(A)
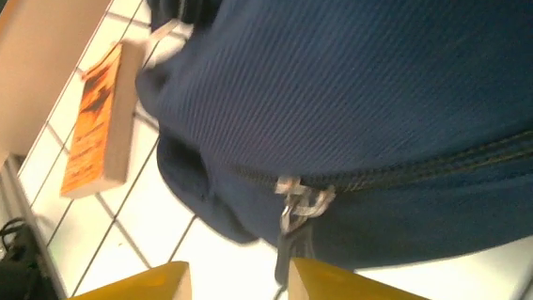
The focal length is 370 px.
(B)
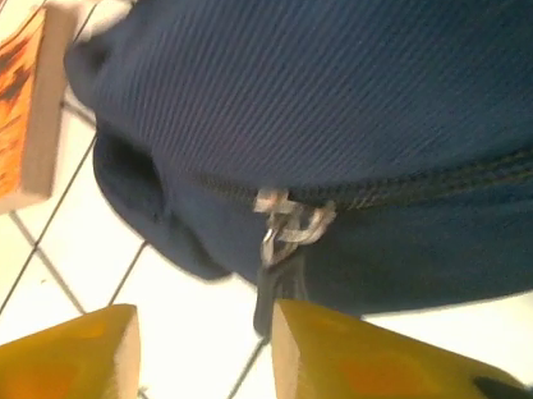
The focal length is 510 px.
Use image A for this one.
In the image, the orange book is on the left.
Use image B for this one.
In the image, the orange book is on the left.
